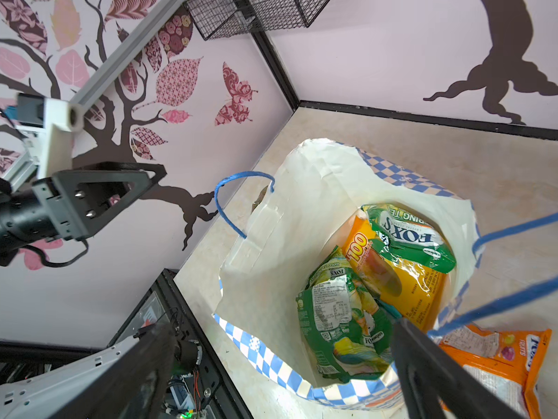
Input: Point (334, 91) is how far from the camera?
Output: 73.6 centimetres
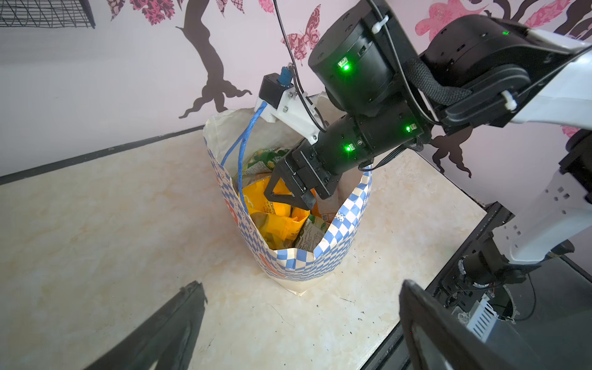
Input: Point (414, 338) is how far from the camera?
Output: 8.4 centimetres
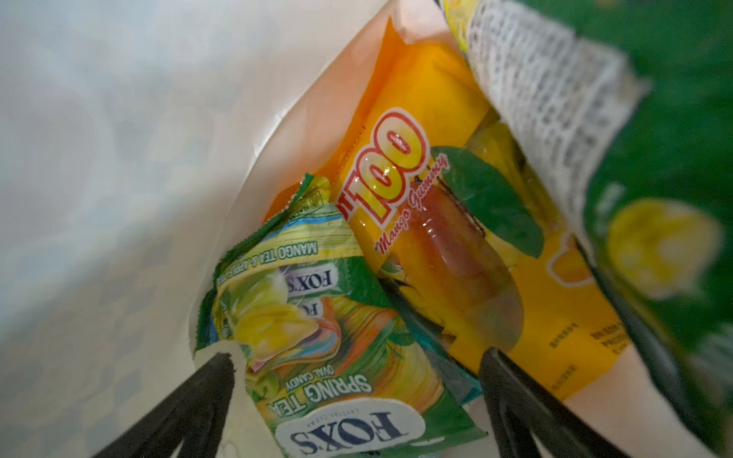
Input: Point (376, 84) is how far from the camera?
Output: 12.8 centimetres
